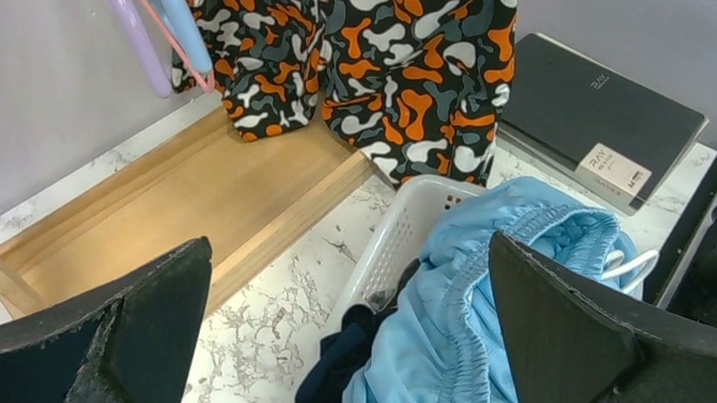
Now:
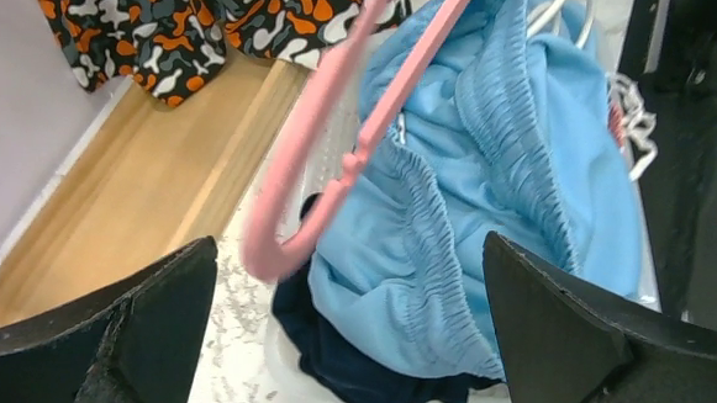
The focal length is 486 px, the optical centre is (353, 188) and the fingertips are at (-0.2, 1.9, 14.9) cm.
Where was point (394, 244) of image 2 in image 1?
[430, 400]
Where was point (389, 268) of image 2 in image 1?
out of view
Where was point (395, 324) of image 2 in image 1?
out of view
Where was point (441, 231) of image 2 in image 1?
out of view
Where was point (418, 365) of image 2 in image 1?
out of view
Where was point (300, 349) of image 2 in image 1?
out of view
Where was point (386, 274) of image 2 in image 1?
out of view
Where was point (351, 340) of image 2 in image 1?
out of view
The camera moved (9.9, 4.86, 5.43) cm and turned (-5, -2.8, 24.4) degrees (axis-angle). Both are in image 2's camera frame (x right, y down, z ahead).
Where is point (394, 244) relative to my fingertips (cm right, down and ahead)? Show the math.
In image 1: (430, 400)
Lens distortion: small
Corrected for the turn = (430, 400) rotated by (5, 2.8, -24.4) degrees = (522, 301)
Disparity in x = 522 − 394 = 128 px
Pixels from centre = 522 − 353 = 169 px
Depth = (focal length × move right − pixels from centre × move ahead) ÷ disparity = (486 × 9.9 − 169 × 5.43) ÷ 128 = (4811.4 − 917.67) ÷ 128 = 3893.73 ÷ 128 = 30.4 cm
Right of the camera = (x − centre x) × depth ÷ focal length = (394 − 353) × 30.4 ÷ 486 = 2.6 cm
Down from the camera = (y − centre y) × depth ÷ focal length = (244 − 188) × 30.4 ÷ 486 = 3.5 cm
Offset = (right, down, depth) − fingertips = (2.6, 3.5, 30.4) − (-0.2, 1.9, 14.9) = (2.8, 1.6, 15.5) cm
Between the fingers? no
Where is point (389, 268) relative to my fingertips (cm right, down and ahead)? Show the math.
In image 1: out of view, so can't triangulate
Depth by eye ≈ 29.1 cm
Right of the camera = (x − centre x) × depth ÷ focal length = (389 − 353) × 29.1 ÷ 486 = 2.2 cm
Down from the camera = (y − centre y) × depth ÷ focal length = (268 − 188) × 29.1 ÷ 486 = 4.8 cm
Offset = (right, down, depth) − fingertips = (2.2, 4.8, 29.1) − (-0.2, 1.9, 14.9) = (2.4, 2.9, 14.2) cm
Between the fingers? no
